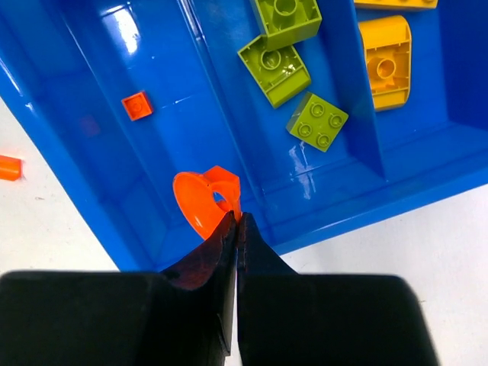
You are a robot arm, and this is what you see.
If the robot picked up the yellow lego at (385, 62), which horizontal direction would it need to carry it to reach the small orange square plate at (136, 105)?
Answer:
left
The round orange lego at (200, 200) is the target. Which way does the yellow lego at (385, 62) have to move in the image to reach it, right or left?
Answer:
left
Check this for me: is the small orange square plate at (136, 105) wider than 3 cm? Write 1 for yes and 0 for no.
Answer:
0
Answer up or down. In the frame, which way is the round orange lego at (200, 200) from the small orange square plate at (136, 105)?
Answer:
down
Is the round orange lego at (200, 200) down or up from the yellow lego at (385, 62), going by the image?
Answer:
down
